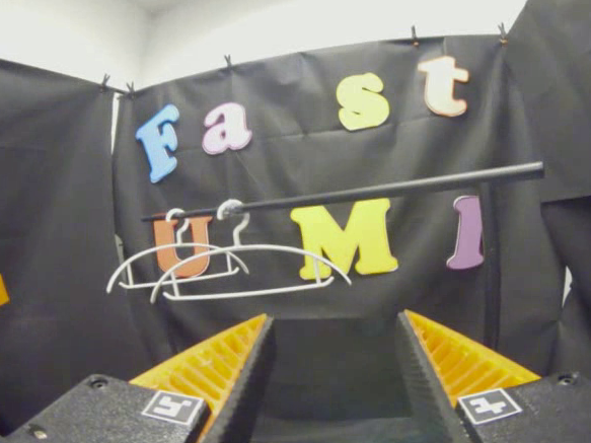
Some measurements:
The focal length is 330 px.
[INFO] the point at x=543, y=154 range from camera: 68.5 cm
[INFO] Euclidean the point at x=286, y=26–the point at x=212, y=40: 26.7 cm
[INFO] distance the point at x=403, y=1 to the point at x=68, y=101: 120.2 cm
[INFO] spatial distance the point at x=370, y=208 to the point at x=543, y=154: 53.2 cm
